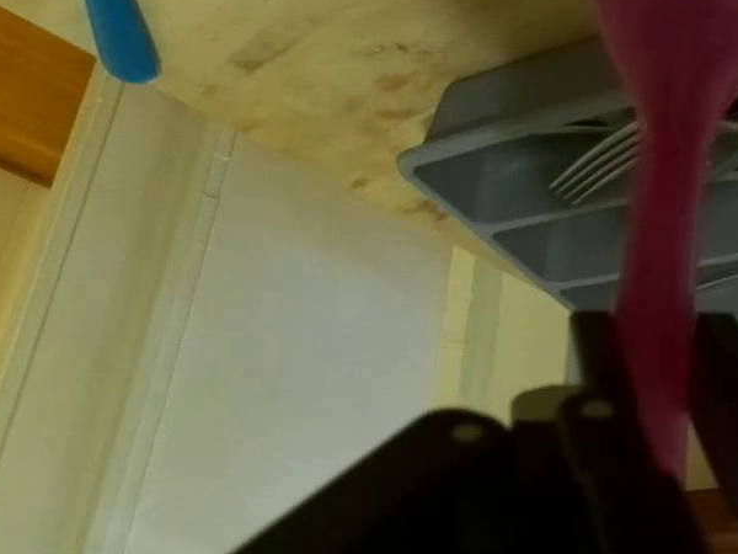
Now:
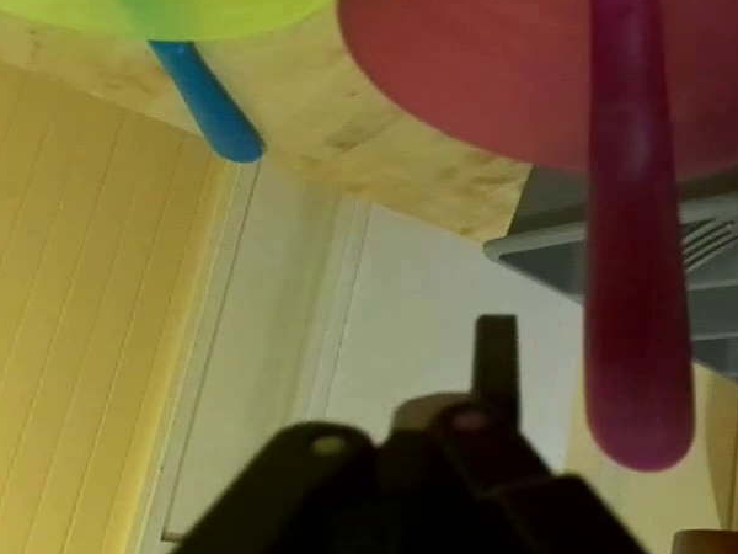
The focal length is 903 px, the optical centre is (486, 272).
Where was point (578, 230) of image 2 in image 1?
[495, 132]
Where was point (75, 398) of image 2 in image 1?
out of view
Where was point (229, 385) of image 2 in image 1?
[38, 438]
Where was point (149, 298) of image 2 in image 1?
out of view
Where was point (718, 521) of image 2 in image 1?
hidden
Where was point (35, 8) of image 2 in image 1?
out of view
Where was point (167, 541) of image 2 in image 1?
out of view
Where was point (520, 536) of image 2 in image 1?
on the gripper
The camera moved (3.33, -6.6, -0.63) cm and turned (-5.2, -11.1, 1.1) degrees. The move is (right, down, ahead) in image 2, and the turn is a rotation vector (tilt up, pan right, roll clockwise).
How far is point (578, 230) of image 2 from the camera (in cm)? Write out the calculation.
In image 1: (495, 132)
Lens distortion: small
Corrected for the turn = (495, 132) rotated by (5.2, 11.1, -1.1) degrees = (671, 41)
Disparity in y = 41 - 230 = -189 px
Pixels from centre = 41 - 272 = -231 px
Depth = (focal length × move down - pixels from centre × move ahead) / disparity = (903 × (-6.6) - (-231) × (-0.63)) / (-189) = (-5959.8 - 145.53) / (-189) = -6105.33 / (-189) = 32.3 cm
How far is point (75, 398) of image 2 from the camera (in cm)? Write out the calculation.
In image 1: out of view, so can't triangulate
Depth ≈ 247.9 cm
